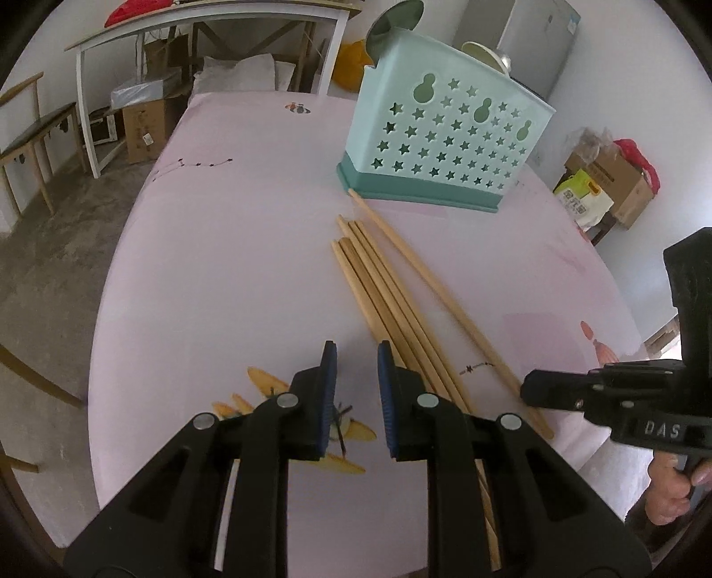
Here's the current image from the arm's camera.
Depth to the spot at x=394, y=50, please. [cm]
That's 12.7 centimeters.
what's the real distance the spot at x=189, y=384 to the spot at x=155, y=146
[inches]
About 53.2 inches.
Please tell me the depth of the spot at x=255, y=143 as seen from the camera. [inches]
9.6 inches or so.
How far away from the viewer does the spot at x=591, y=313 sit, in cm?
Close to 22.2 centimeters.
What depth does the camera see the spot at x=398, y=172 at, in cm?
Looks like 21.3 centimeters.
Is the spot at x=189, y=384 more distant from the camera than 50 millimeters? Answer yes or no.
Yes
